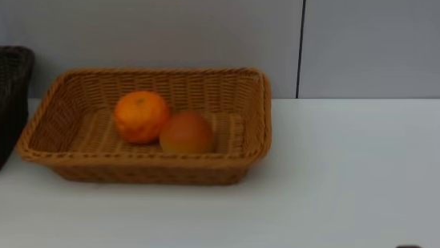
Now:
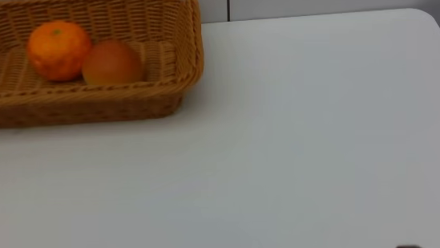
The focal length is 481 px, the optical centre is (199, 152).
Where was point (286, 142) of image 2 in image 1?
[346, 222]
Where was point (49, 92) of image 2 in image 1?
[130, 156]
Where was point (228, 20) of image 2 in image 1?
[297, 97]
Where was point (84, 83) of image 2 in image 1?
[160, 148]
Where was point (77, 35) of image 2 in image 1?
[158, 105]
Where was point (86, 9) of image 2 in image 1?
[168, 81]
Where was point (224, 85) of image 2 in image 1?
[288, 159]
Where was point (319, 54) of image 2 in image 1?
[384, 137]
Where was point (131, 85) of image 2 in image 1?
[202, 155]
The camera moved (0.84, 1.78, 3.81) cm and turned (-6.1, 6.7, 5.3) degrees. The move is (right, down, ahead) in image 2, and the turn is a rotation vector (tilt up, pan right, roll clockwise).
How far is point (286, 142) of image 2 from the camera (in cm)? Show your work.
Match in image 1: (346, 222)
Lens distortion: small
Corrected for the turn = (346, 222) rotated by (6.1, -6.7, -5.3) degrees = (289, 158)
Parallax in y = 158 - 142 = 16 px
Pixels from centre = 158 - 152 = 6 px
Depth = (focal length * move down - pixels from centre * move ahead) / parallax = (481 * 1.78 - 6 * 3.81) / 16 = (856.18 - 22.86) / 16 = 833.32 / 16 = 52.1 cm
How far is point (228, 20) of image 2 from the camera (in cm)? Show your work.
Match in image 1: (297, 97)
Lens distortion: small
Corrected for the turn = (297, 97) rotated by (6.1, -6.7, -5.3) degrees = (233, 39)
Parallax in y = 39 - 20 = 19 px
Pixels from centre = 39 - 152 = -113 px
Depth = (focal length * move down - pixels from centre * move ahead) / parallax = (481 * 1.78 - (-113) * 3.81) / 19 = (856.18 - (-430.53)) / 19 = 1286.71 / 19 = 67.7 cm
